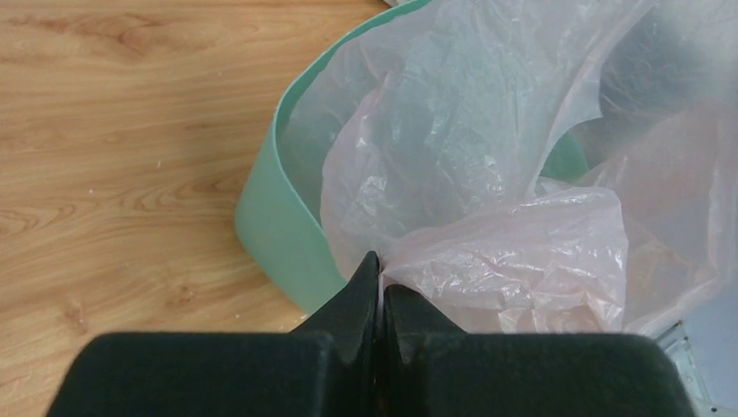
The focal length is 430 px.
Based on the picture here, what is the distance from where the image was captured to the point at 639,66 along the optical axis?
25.5 cm

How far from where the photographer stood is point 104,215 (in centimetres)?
41.3

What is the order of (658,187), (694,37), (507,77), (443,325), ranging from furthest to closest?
(658,187) → (694,37) → (507,77) → (443,325)

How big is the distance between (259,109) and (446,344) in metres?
0.500

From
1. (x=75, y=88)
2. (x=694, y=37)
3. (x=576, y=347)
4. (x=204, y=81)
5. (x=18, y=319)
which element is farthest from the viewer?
(x=204, y=81)

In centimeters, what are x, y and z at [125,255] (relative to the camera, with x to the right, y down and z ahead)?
(-23.1, 4.4, 41.3)

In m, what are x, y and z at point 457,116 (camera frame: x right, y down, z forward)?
(0.039, -0.041, 0.189)

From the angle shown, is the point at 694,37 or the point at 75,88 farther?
the point at 75,88

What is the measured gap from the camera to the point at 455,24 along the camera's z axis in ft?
0.665

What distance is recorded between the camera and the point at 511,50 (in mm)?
204

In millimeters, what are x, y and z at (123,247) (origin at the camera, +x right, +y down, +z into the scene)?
(-234, 37, 414)

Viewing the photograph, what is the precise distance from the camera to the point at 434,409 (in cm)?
3.2

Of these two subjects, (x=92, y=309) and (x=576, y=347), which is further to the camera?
(x=92, y=309)

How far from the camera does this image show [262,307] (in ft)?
1.498

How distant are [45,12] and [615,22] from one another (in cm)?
50.3

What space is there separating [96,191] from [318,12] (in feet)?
1.118

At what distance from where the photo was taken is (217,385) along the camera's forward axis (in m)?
0.032

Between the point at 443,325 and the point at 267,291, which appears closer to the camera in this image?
the point at 443,325

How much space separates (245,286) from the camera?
0.454m

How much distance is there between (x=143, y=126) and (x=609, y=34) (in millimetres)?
421

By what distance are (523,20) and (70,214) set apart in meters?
0.413

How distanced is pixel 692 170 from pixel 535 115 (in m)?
0.138

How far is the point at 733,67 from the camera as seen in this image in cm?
23.7
